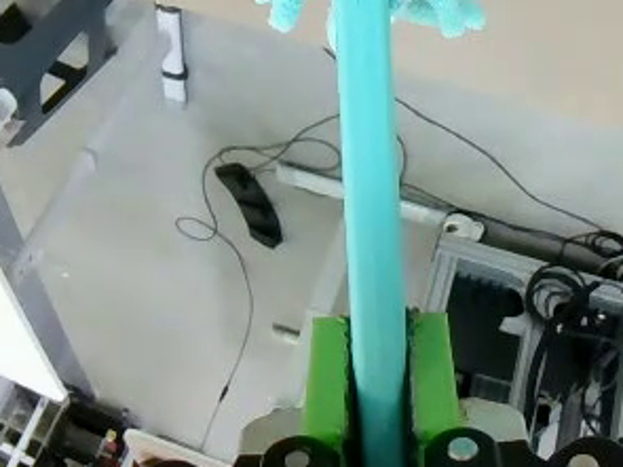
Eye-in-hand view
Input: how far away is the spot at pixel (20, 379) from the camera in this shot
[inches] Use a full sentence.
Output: In camera coordinates, the spot at pixel (20, 379) has a depth of 64.0 inches.
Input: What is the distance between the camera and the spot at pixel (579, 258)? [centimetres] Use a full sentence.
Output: From the lens, the spot at pixel (579, 258) is about 202.5 centimetres away.
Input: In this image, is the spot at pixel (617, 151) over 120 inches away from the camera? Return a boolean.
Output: False
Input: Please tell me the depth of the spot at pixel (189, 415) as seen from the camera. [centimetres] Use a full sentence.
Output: In camera coordinates, the spot at pixel (189, 415) has a depth of 422.9 centimetres.
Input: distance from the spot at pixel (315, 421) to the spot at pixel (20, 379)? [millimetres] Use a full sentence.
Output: The distance of the spot at pixel (315, 421) from the spot at pixel (20, 379) is about 1669 millimetres.
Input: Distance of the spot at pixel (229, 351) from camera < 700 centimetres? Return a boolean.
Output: True
